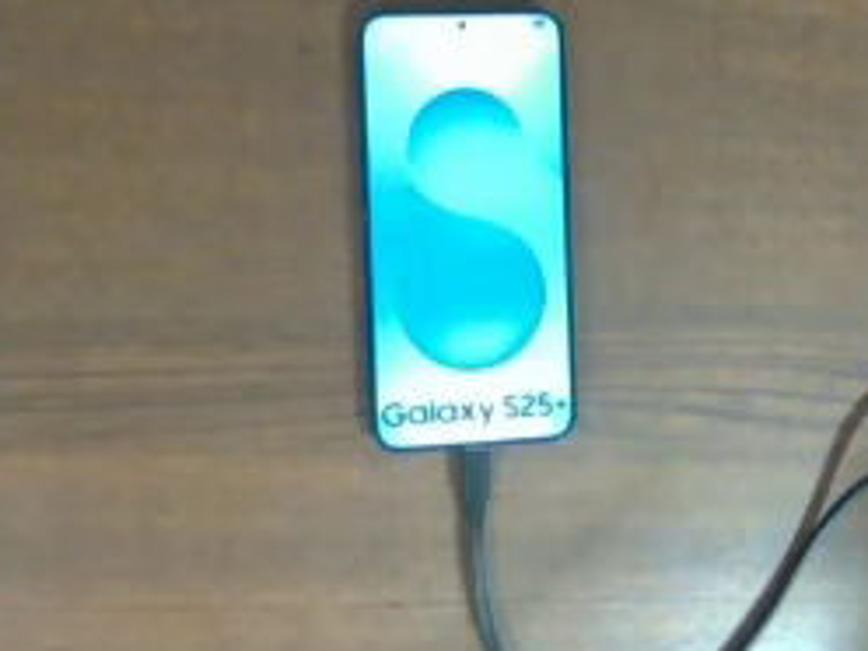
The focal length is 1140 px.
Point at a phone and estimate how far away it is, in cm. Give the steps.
Pixel: (470, 253)
Endpoints: (461, 10), (474, 441)
Size in the image = sqrt((474 - 461)^2 + (441 - 10)^2) = 431 px
True size ≈ 15.7 cm
Depth = focal length * true size / size in the image = 1140 * 15.7 / 431 = 41.5 cm
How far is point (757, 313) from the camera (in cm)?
44.6
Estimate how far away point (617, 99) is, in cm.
43.4
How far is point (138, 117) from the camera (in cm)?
40.1
